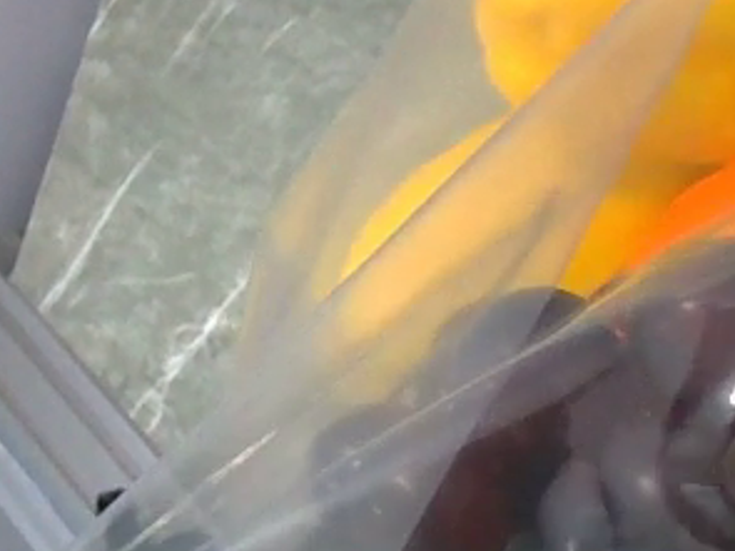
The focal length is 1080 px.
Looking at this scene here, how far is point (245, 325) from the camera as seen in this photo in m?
0.433

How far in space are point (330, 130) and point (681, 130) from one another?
19.5cm

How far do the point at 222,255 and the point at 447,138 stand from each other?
0.121m

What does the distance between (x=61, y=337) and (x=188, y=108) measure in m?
0.129

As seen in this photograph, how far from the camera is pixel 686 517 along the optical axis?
10.7cm

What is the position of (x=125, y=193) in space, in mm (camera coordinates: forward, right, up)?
(495, -96, 32)

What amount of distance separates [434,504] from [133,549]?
36.9 cm

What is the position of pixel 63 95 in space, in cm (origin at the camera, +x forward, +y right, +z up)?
(55.7, -13.3, 8.0)

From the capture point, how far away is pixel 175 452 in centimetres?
45.5

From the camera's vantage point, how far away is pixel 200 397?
45.6 centimetres

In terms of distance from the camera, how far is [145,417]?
1.580 ft

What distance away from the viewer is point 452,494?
0.121 m

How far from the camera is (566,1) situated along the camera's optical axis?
0.224m

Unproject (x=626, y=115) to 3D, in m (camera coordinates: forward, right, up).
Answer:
(0.232, 0.055, 0.035)

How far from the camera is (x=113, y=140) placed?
19.81 inches

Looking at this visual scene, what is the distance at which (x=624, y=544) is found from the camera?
114 millimetres
